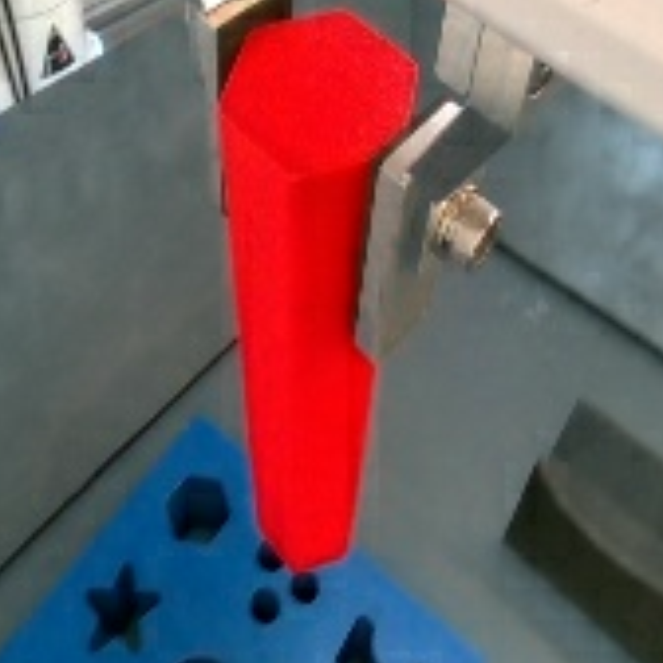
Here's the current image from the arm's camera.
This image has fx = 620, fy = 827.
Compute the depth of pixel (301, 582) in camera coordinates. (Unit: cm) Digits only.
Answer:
38.7
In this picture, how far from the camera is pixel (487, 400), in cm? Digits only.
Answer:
54.3
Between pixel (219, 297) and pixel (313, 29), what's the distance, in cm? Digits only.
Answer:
41.1
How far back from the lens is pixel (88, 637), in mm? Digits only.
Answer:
346
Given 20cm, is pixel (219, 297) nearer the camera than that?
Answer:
no
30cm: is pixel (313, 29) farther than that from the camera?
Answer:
no
